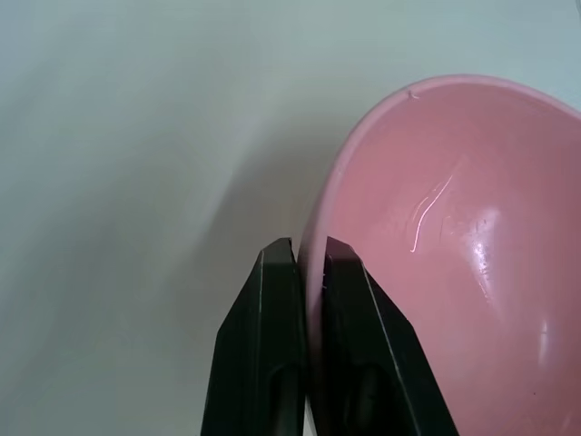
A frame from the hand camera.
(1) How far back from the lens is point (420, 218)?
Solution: 0.137 meters
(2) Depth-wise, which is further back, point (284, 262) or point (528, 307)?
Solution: point (528, 307)
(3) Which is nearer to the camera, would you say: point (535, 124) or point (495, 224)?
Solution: point (535, 124)
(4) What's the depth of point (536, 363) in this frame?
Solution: 0.142 meters
